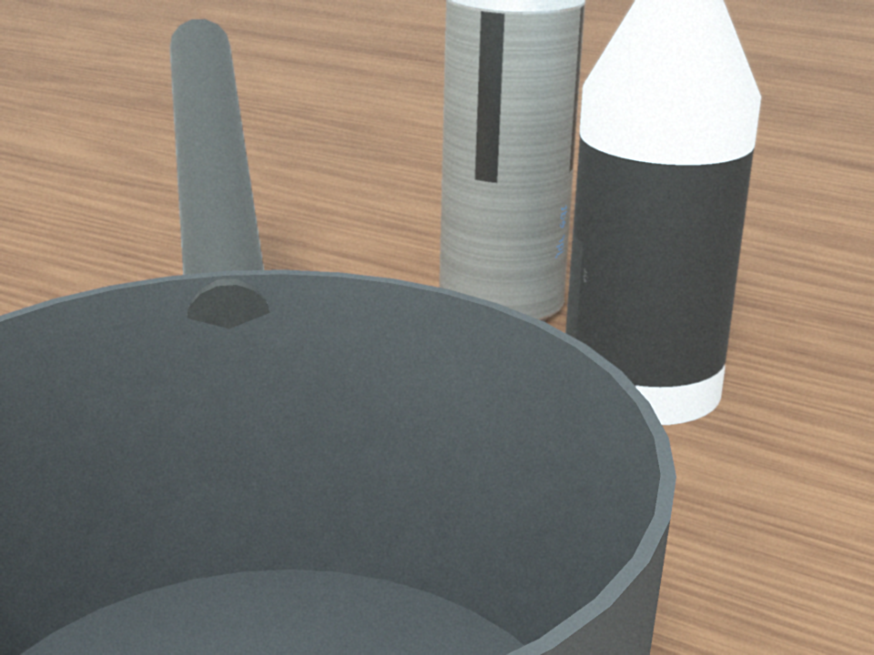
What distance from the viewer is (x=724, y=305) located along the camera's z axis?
44.7 cm

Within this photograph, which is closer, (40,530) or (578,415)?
(578,415)

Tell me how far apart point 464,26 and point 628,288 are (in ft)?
0.394

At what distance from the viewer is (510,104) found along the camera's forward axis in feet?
1.578

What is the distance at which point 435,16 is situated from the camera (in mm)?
1072

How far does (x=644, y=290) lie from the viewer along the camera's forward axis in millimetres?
435

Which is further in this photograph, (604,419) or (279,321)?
(279,321)

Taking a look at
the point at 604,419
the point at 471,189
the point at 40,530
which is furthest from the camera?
the point at 471,189

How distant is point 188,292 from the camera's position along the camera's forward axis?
0.328 metres

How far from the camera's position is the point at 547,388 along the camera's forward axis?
30.8 cm

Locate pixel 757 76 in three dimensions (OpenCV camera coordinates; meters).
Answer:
(0.228, -0.179, 0.912)

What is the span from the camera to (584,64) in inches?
36.80

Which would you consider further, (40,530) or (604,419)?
(40,530)

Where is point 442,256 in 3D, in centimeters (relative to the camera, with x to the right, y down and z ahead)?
(0.2, -2.9, 52.8)

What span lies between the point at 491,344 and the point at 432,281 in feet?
0.824

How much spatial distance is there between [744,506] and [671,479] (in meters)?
0.176

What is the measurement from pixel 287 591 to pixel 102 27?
0.753m

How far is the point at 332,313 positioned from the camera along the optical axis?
334mm

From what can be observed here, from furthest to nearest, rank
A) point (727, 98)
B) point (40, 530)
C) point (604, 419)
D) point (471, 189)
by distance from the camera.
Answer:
point (471, 189) → point (727, 98) → point (40, 530) → point (604, 419)

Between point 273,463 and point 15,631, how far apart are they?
3.11 inches

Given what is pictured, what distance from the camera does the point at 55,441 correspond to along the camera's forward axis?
323 millimetres

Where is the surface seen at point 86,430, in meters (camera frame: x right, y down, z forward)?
(-0.090, 0.026, 0.328)

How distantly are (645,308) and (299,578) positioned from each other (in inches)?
6.04
